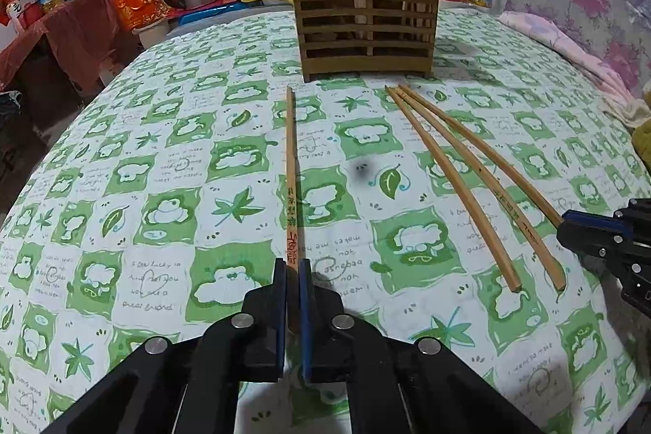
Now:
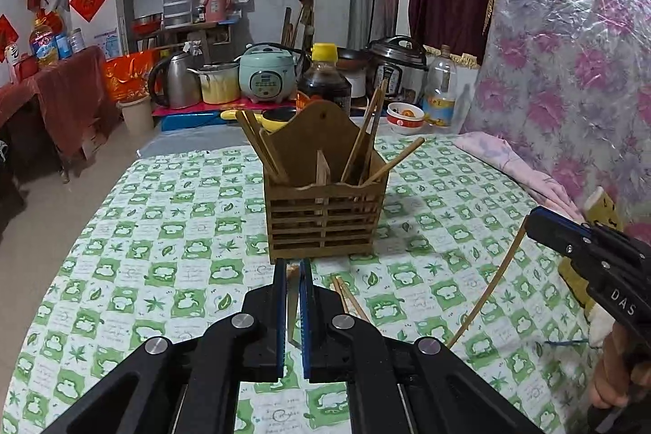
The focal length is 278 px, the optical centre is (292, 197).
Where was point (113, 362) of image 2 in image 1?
[80, 217]
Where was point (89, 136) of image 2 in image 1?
[106, 67]
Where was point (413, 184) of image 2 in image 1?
[464, 36]
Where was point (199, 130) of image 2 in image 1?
[218, 15]
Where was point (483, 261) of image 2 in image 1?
[560, 107]
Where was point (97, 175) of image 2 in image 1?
hidden
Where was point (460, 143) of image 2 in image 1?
[504, 19]
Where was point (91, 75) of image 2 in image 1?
[102, 9]
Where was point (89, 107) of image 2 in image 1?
[103, 38]
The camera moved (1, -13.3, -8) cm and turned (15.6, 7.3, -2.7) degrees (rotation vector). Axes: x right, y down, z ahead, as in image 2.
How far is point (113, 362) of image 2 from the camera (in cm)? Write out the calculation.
Match in image 1: (80, 217)
Lens distortion: too large to triangulate
Estimated depth ≈ 21.9 cm
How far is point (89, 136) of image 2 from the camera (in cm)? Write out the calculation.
Match in image 1: (106, 67)
Lens distortion: too large to triangulate
Estimated depth ≈ 158.4 cm
